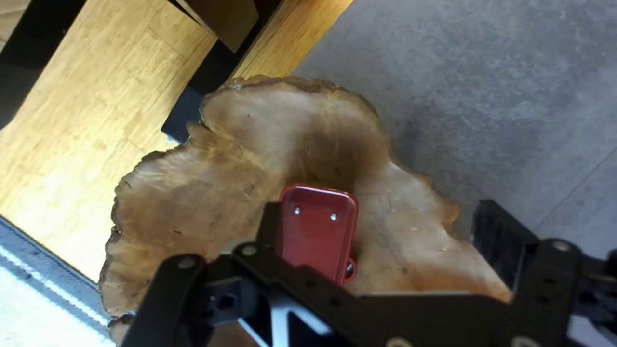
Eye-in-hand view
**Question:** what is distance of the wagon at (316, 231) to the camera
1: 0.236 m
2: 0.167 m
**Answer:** 1

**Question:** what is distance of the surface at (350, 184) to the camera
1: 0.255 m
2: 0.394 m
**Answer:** 1

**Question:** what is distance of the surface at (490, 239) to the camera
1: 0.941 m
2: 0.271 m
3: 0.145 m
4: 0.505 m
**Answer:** 3

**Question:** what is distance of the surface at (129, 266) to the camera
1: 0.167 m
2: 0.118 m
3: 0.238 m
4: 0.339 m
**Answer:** 3

